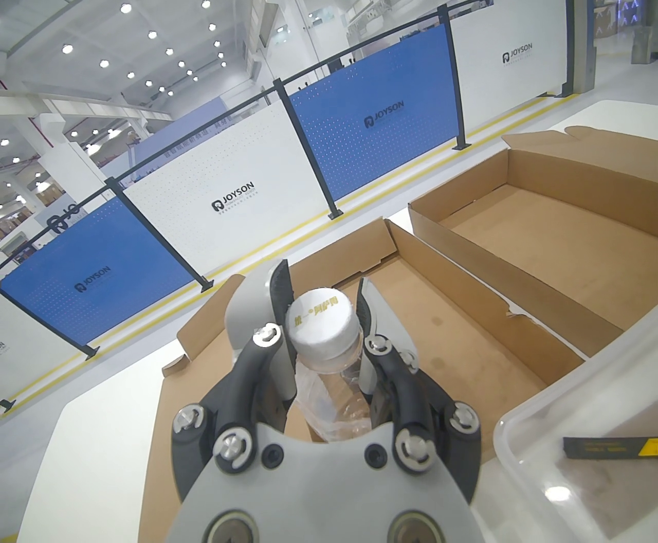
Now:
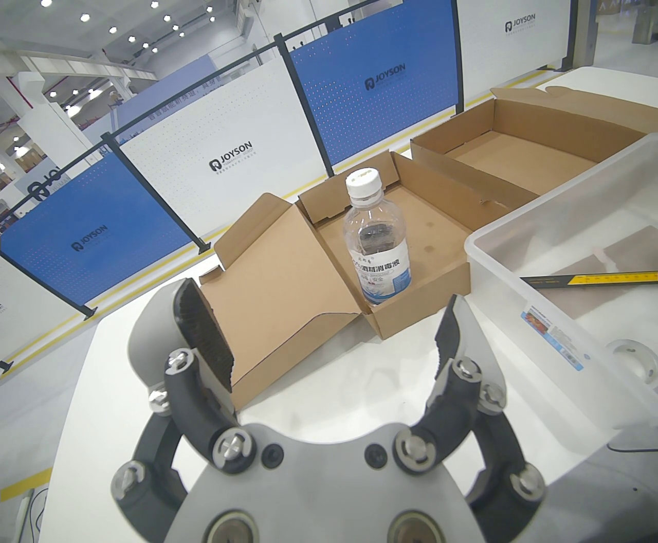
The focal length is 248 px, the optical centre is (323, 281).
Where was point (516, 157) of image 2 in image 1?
[543, 222]
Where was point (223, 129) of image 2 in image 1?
[225, 171]
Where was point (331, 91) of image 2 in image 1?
[331, 131]
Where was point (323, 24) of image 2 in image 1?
[325, 66]
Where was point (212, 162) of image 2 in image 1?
[214, 203]
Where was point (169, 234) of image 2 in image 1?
[172, 273]
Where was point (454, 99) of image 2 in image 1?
[454, 131]
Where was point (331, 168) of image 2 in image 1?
[333, 204]
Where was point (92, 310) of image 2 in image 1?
[94, 350]
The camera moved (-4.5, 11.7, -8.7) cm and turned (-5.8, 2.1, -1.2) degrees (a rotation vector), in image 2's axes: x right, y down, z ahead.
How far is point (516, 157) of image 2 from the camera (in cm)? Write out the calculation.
Match in image 1: (543, 222)
Lens distortion: too large to triangulate
Depth ≈ 43.9 cm
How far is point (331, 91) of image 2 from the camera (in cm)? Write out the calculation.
Match in image 1: (331, 131)
Lens distortion: too large to triangulate
Depth ≈ 203.2 cm
